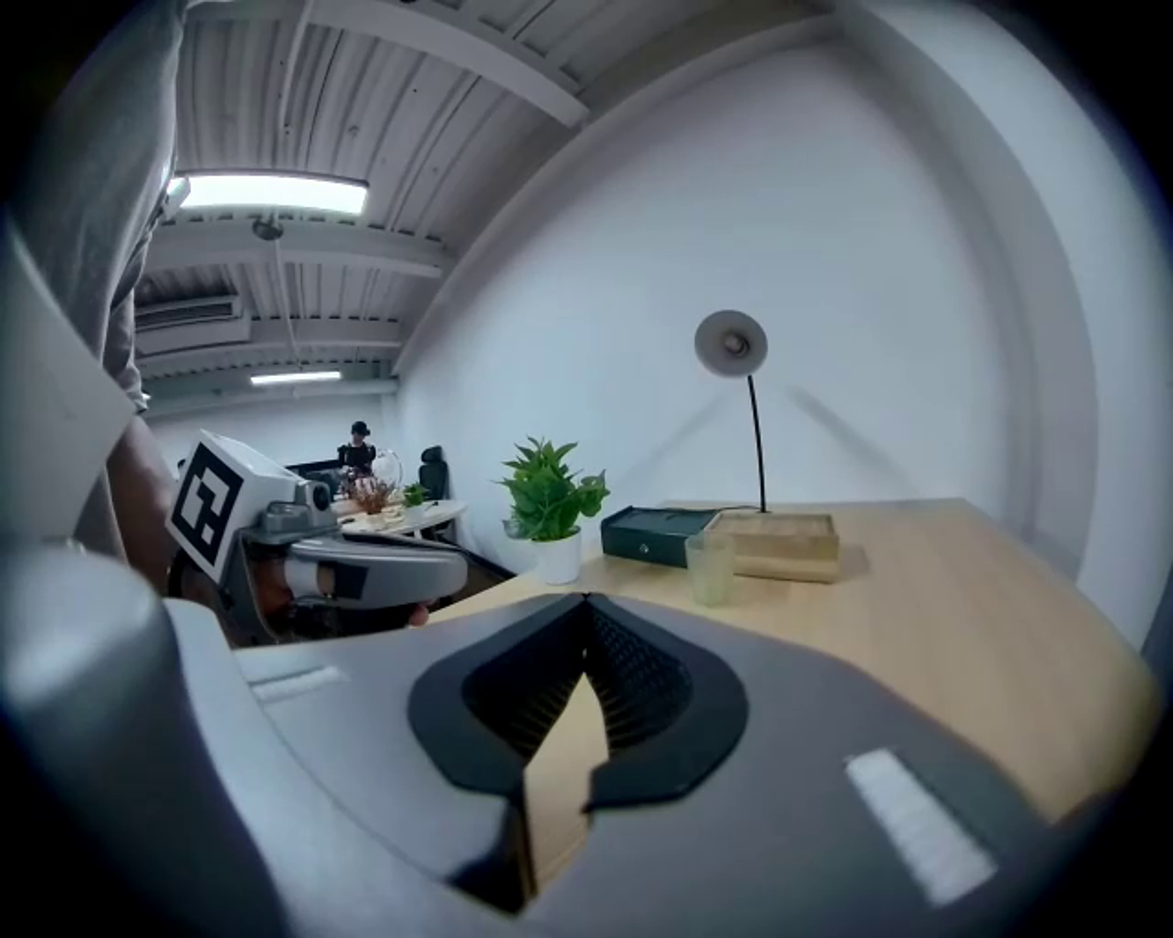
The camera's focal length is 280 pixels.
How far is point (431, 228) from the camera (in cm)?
162.6
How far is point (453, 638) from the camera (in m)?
0.063
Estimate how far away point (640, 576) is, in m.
0.489
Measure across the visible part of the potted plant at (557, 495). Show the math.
True size ≈ 25.3 cm
Opposite edges: (540, 440), (580, 566)
Size in the image = sqrt((580 - 540)^2 + (566 - 440)^2) = 132 px
